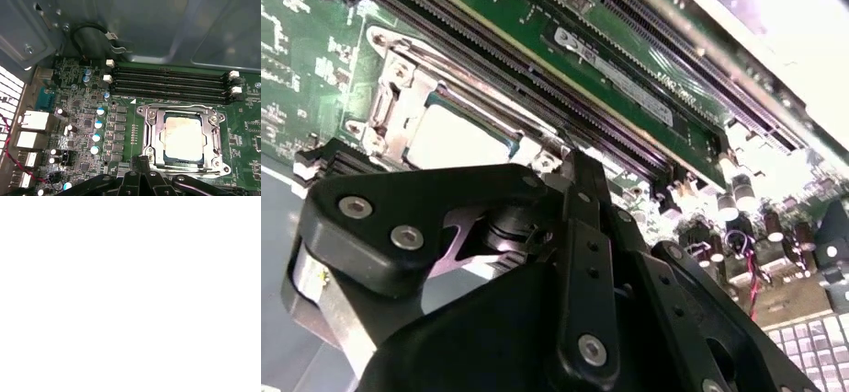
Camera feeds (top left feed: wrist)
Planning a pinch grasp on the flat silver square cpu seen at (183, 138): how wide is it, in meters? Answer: 0.045 meters.
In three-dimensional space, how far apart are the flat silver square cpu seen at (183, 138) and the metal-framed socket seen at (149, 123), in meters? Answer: 0.039 meters.
